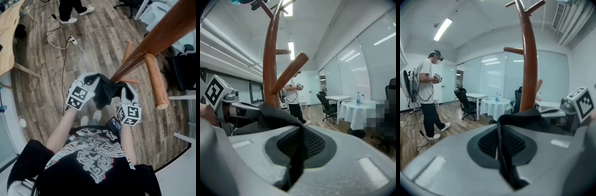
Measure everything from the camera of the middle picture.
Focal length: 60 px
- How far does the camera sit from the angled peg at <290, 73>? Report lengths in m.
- 0.09m.
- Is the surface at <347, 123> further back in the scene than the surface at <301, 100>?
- No.
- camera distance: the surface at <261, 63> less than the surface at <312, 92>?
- Yes.
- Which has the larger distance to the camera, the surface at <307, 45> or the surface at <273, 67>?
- The surface at <307, 45>.
